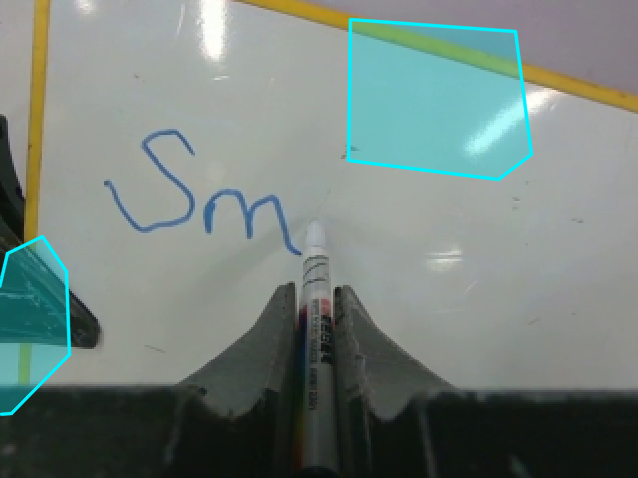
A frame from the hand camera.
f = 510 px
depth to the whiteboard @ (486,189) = 8.3 in.
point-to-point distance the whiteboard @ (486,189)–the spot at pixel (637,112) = 2.5 in.
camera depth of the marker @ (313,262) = 6.4 in.
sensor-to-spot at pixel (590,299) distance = 8.9 in.
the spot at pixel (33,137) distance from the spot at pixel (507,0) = 18.0 in.
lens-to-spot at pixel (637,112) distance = 7.8 in.
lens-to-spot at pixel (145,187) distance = 8.8 in.
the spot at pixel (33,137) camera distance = 8.6 in.
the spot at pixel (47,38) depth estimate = 8.0 in.
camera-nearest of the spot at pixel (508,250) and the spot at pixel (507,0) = The spot at pixel (508,250).
